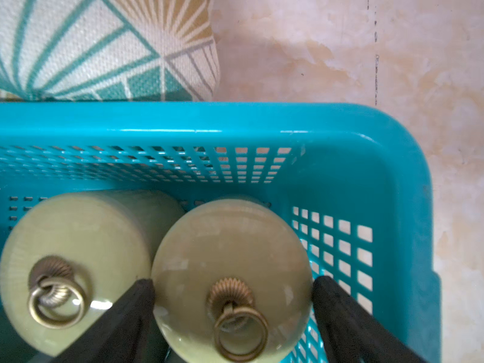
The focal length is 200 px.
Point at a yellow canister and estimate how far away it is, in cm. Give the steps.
Position in the image: (230, 245)
Edges: (152, 280), (313, 280)
Span in pixels = 313 - 152 = 161 px
Real span ≈ 7.6 cm
Distance = focal length * real span / span in pixels = 200 * 7.6 / 161 = 9.4 cm
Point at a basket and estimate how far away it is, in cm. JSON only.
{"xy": [190, 122], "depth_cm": 8.5}
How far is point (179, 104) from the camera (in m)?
0.085
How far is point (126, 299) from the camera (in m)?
0.078
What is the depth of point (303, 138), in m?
0.086
